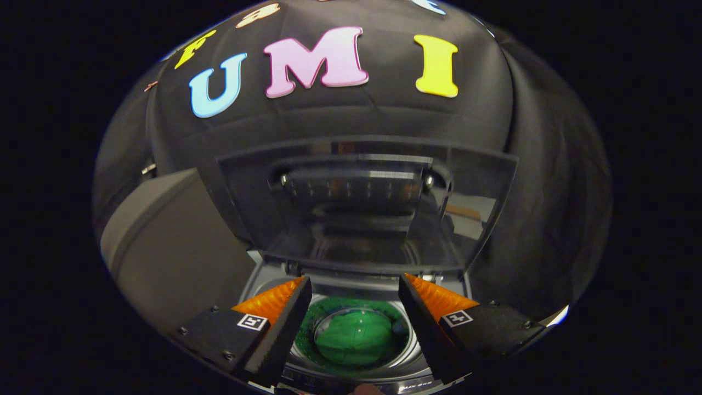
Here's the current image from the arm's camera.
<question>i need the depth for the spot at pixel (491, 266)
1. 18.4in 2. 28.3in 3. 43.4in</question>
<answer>1. 18.4in</answer>
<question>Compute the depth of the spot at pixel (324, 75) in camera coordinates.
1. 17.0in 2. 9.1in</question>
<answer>1. 17.0in</answer>
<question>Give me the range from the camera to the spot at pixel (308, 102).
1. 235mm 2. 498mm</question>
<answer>2. 498mm</answer>
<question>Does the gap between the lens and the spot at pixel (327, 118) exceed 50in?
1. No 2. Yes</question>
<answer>1. No</answer>
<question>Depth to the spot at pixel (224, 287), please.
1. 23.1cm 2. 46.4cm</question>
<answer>1. 23.1cm</answer>
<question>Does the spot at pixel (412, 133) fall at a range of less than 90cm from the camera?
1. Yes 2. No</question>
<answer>1. Yes</answer>
